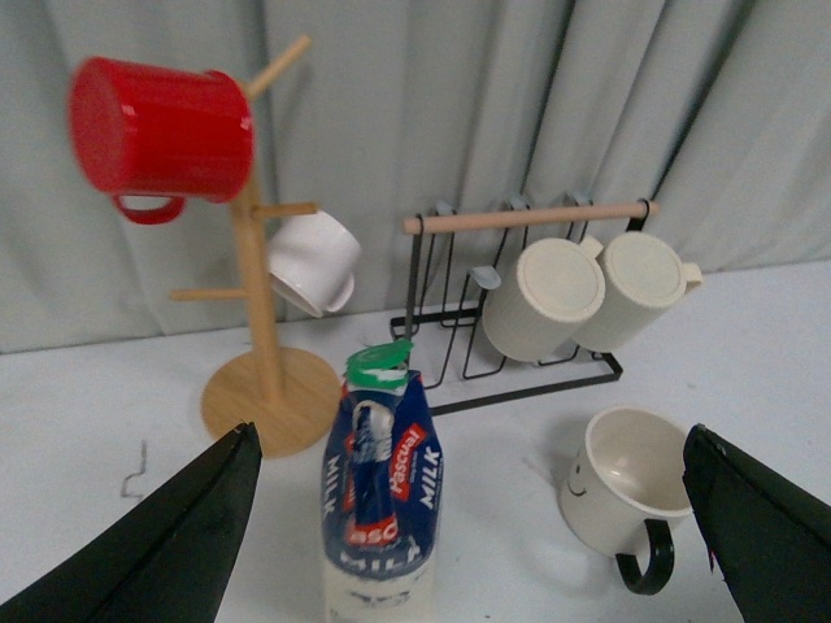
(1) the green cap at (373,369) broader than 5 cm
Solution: no
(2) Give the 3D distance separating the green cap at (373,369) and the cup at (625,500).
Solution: 21.3 cm
